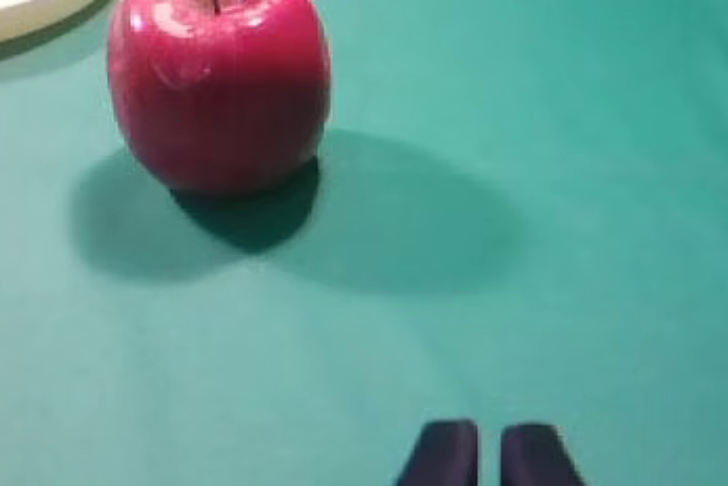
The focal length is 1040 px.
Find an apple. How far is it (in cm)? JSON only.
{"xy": [219, 49], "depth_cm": 33.0}
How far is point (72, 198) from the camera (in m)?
0.37
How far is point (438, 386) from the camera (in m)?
0.31
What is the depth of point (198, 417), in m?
0.29
